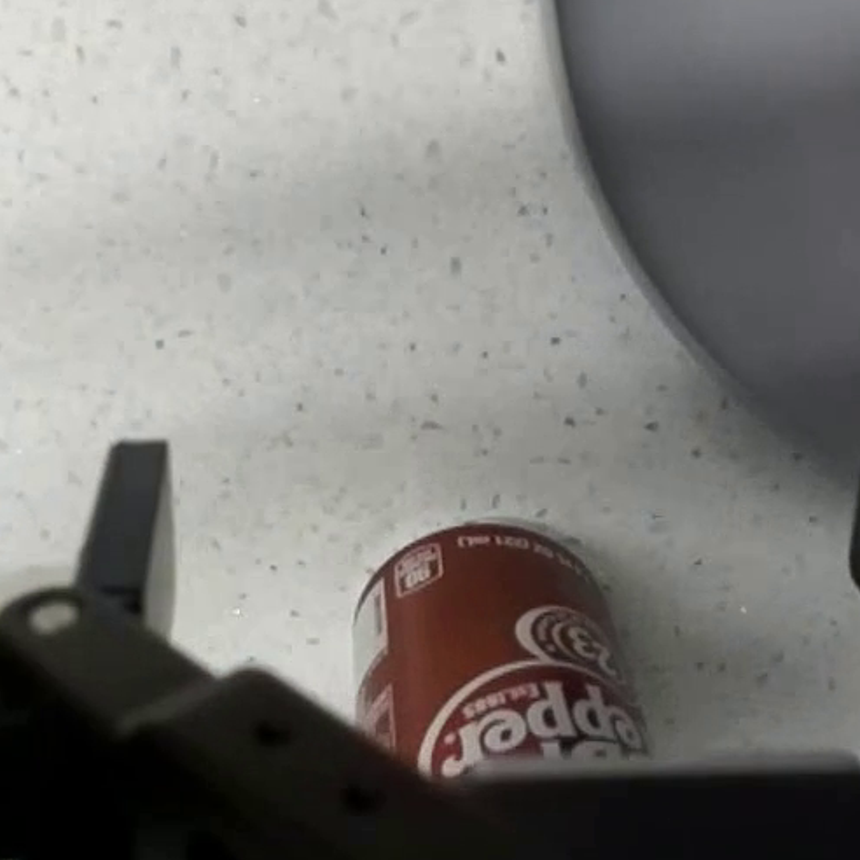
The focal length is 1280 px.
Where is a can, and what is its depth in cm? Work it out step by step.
Pixel: (492, 654)
Edge pixels: (355, 661), (612, 633)
Size in pixels = √((612 - 355)² + (661 - 633)²) = 259 px
Real size ≈ 5.1 cm
Distance from the camera = focal length · real size / size in pixels = 1280 · 5.1 / 259 = 25.2 cm
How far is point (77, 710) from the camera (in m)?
0.10
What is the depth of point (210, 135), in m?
0.25
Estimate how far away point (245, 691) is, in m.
0.10
